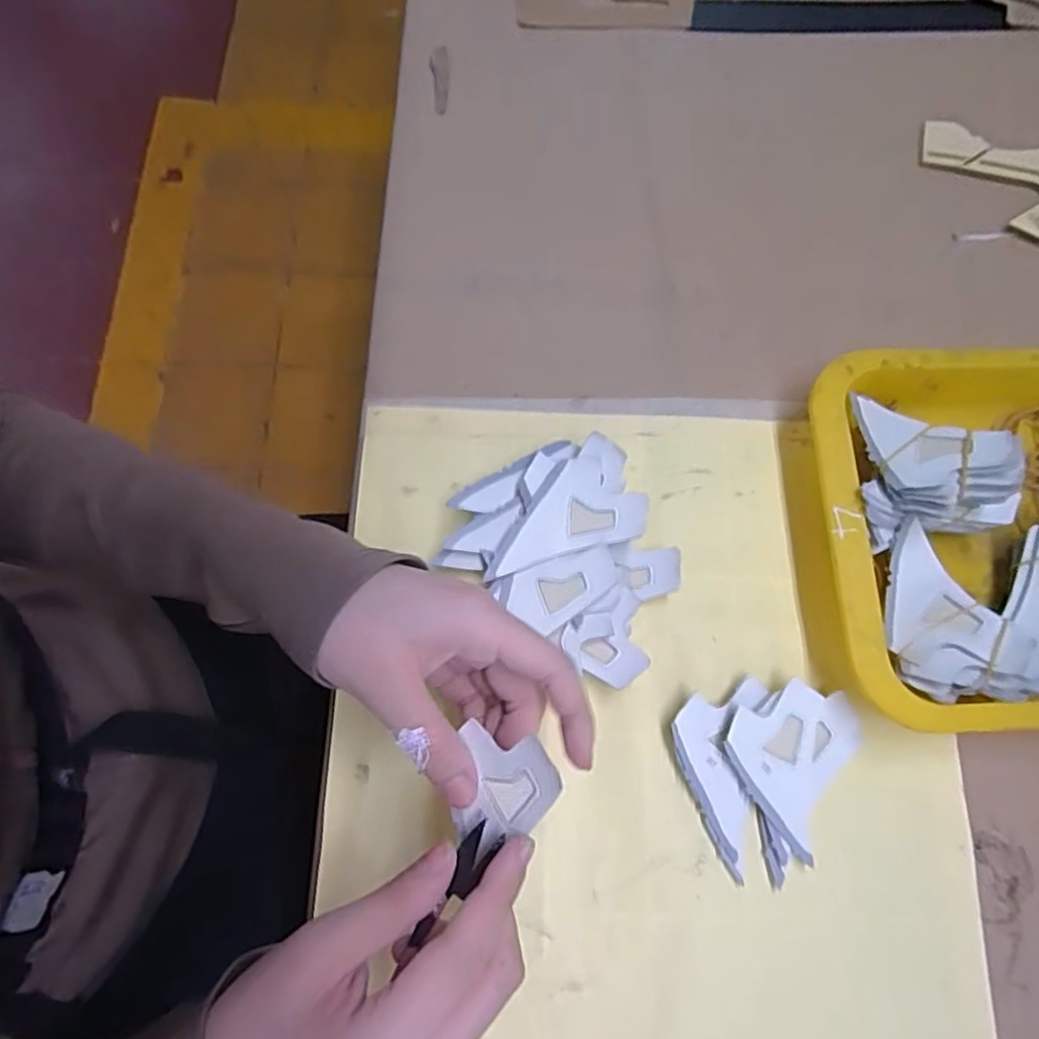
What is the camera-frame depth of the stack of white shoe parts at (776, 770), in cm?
32.8
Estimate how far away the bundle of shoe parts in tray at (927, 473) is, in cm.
34.8
